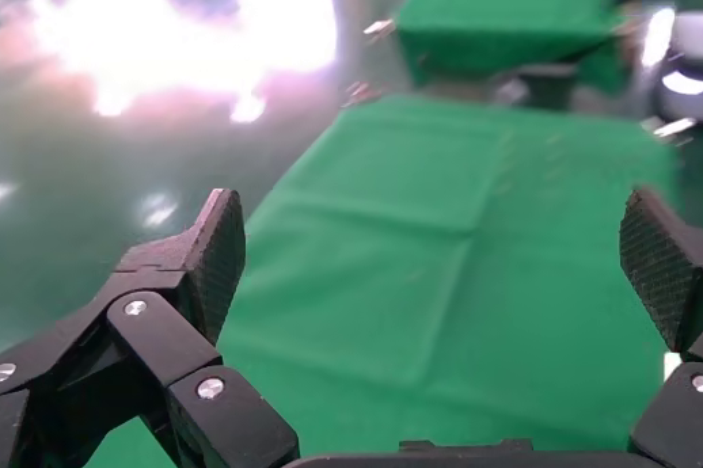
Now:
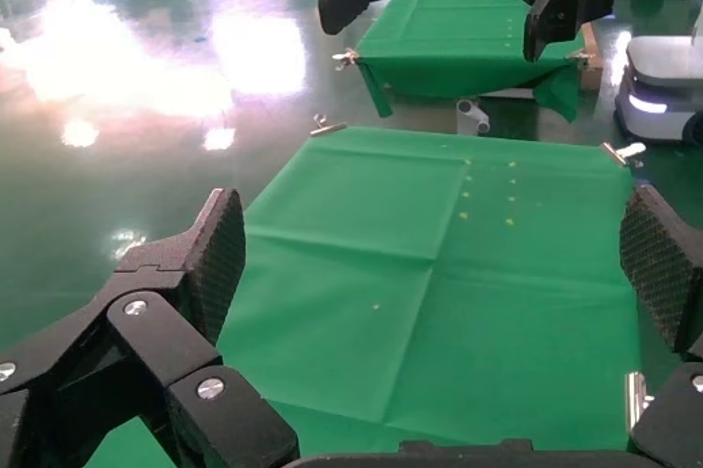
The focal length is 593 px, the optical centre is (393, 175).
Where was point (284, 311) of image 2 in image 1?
[321, 276]
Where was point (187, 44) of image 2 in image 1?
[220, 14]
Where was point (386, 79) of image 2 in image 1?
[422, 50]
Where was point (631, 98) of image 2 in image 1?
[672, 76]
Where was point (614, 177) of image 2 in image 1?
[653, 154]
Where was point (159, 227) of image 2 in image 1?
[191, 194]
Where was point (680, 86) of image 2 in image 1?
out of view
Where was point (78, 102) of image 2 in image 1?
[113, 69]
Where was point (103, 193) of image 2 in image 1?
[137, 159]
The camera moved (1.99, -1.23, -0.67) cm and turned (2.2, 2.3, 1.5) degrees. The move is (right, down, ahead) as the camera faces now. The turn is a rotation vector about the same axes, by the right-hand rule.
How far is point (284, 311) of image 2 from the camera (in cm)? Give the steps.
Same point in image 1: (321, 276)
Lens distortion: small
With the camera's turn undone = (321, 276) rotated by (-2.2, -2.3, -1.5) degrees = (299, 302)
Shift in x = 299 − 284 = 15 px
Pixels from centre = 299 − 393 = -94 px
Depth = (focal length × move right − pixels from centre × move ahead) / shift = (593 × 1.99 − (-94) × (-0.67)) / 15 = (1180.07 − 62.98) / 15 = 1117.09 / 15 = 74.5 cm
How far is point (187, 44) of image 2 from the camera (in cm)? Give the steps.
Same point in image 1: (220, 14)
Lens distortion: small
With the camera's turn undone = (220, 14) rotated by (-2.2, -2.3, -1.5) degrees = (192, 41)
Shift in x = 192 − 187 = 5 px, too small to triangulate
Depth ≈ 296.4 cm
